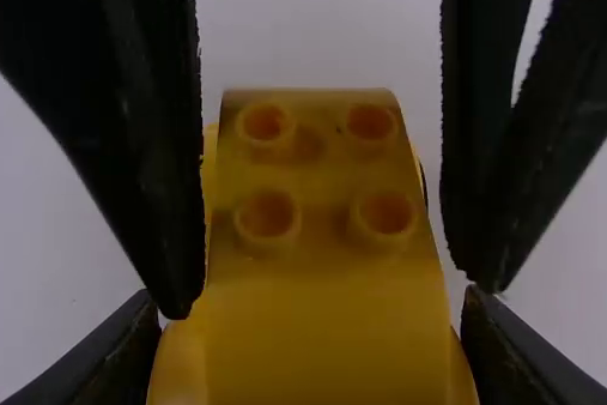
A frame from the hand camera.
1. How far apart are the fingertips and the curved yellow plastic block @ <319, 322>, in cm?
3.6 centimeters
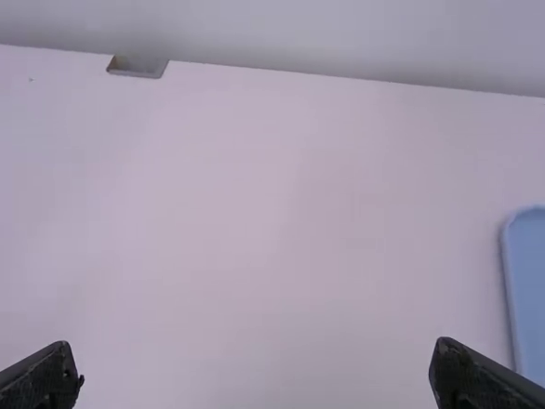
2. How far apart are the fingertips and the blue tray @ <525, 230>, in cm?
28.9 centimeters
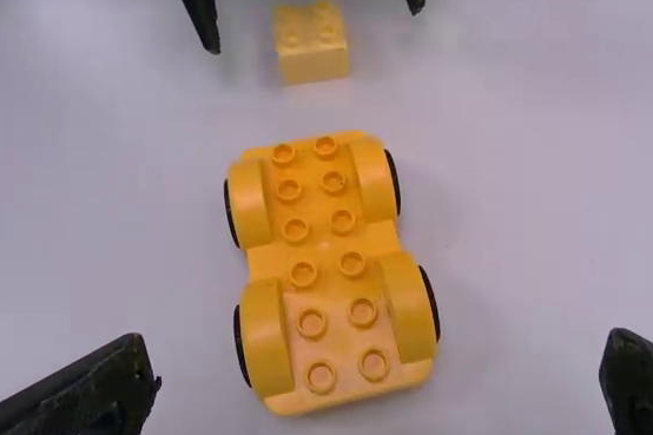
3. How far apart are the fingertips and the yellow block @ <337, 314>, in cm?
5.0 centimeters
